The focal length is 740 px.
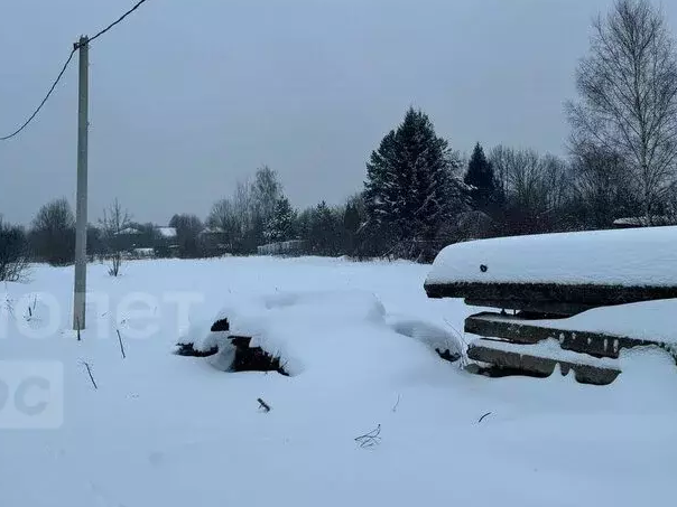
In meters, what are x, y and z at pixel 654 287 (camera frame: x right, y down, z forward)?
(1.91, 0.20, 4.59)

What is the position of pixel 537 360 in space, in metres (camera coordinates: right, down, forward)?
(1.33, 0.72, 5.11)

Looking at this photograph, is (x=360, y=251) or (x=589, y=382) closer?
(x=589, y=382)

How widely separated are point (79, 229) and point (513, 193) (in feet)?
151

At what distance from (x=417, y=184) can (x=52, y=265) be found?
20482 millimetres

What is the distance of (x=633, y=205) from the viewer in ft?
70.4

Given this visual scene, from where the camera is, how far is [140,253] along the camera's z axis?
51.7 metres

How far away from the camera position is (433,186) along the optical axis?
36.2 m

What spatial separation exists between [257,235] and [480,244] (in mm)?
50233

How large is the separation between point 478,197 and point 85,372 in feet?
152

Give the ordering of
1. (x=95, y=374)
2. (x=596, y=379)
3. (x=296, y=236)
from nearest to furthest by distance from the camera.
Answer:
1. (x=596, y=379)
2. (x=95, y=374)
3. (x=296, y=236)

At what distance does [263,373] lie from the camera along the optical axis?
6.23 meters

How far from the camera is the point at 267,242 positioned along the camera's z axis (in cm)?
5364

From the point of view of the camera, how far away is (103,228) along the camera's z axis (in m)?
68.0

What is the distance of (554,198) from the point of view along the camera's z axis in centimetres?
4531

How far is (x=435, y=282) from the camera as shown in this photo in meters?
5.88

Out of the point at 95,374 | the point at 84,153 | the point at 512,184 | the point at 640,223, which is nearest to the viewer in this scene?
the point at 95,374

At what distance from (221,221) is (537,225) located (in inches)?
2084

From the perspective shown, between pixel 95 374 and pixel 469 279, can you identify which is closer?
pixel 469 279

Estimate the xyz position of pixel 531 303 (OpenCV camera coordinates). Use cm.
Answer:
(137, 35, 534)

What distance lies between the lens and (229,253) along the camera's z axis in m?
47.7

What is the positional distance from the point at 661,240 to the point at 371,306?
9.00 ft
